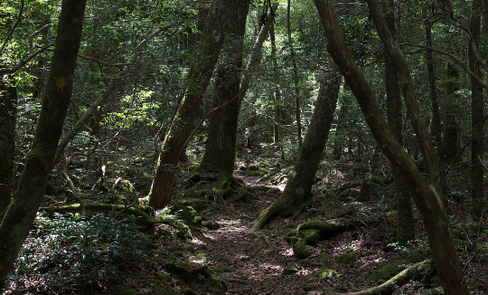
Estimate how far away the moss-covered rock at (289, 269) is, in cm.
654.7
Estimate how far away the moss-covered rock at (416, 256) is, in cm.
526.4
